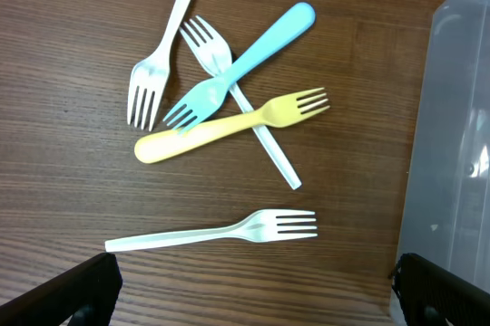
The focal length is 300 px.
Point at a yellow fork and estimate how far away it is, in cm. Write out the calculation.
Position in the image: (162, 145)
Edge pixels: (136, 154), (327, 98)
Apparent size = sqrt((327 - 136)^2 + (154 - 98)^2) = 199 px
Actual size: about 16.5 cm
Depth = focal length * actual size / apparent size = 300 * 16.5 / 199 = 24.9 cm
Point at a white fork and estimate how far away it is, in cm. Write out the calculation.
Position in the image: (261, 227)
Edge pixels: (106, 241), (314, 221)
Apparent size = sqrt((314 - 106)^2 + (241 - 221)^2) = 209 px
Actual size: about 16.9 cm
Depth = focal length * actual size / apparent size = 300 * 16.9 / 209 = 24.3 cm
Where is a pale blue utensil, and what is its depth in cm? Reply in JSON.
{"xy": [200, 103], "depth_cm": 23.1}
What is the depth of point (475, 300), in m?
0.063
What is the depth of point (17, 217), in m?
0.226
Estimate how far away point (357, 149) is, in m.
0.255
